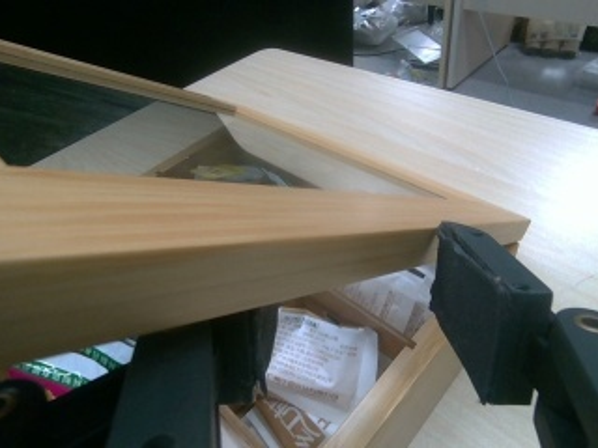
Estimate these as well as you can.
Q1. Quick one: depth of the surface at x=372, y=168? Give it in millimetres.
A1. 266 mm

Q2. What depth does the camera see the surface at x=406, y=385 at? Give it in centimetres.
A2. 15.7 cm

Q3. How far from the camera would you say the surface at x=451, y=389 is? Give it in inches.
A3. 8.8 in

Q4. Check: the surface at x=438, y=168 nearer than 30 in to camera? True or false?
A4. True

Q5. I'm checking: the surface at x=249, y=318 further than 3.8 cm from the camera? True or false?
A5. True

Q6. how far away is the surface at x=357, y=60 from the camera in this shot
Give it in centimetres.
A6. 201.2 cm

